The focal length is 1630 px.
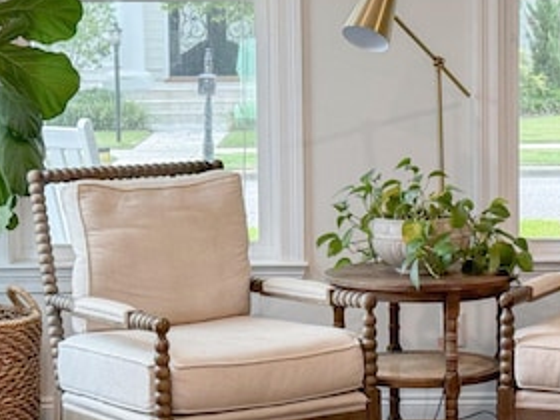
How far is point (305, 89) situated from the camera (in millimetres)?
5042

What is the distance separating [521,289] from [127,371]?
42.8 inches

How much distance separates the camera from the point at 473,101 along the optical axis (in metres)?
5.01

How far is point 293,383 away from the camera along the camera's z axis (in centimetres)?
411

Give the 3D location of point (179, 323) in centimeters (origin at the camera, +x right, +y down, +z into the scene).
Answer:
(-28, 31, 456)

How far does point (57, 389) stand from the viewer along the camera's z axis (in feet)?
14.9

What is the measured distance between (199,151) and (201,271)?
0.69 m

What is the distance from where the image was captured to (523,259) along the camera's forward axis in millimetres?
4562

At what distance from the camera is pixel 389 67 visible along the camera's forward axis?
5.02 meters

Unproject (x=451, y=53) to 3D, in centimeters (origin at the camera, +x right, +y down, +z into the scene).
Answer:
(53, -49, 501)

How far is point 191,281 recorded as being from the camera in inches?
180

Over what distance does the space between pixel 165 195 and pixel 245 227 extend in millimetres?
265

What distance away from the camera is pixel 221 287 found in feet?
15.2

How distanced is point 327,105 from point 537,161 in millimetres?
691

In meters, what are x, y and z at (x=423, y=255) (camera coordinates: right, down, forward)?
(0.39, 0.12, 4.46)

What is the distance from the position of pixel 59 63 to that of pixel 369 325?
1.20 metres

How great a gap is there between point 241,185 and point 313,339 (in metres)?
0.68

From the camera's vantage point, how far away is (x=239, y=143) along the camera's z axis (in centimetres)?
516
